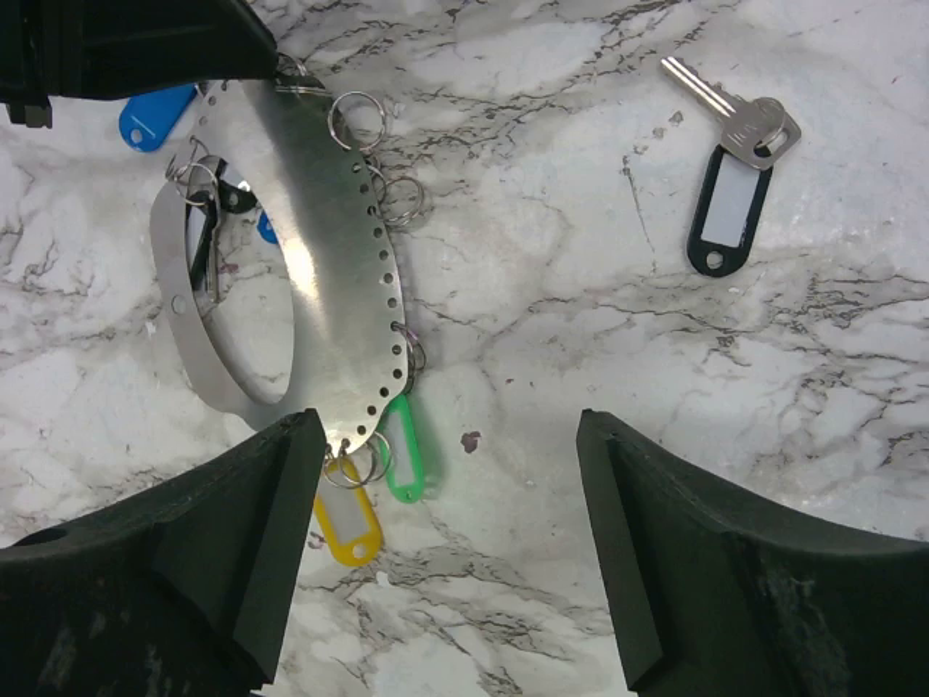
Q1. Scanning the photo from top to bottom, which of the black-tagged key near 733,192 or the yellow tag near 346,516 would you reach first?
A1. The black-tagged key.

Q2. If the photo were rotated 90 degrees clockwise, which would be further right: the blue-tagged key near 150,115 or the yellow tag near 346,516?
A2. The blue-tagged key.

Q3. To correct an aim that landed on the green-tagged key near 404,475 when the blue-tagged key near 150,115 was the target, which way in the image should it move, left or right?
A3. Left.

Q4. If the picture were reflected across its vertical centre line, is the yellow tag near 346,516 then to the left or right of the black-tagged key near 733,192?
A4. Right.

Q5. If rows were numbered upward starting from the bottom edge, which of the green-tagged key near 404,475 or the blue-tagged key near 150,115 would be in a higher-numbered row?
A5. The blue-tagged key.

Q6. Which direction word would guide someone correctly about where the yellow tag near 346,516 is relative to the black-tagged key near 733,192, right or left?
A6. Left.

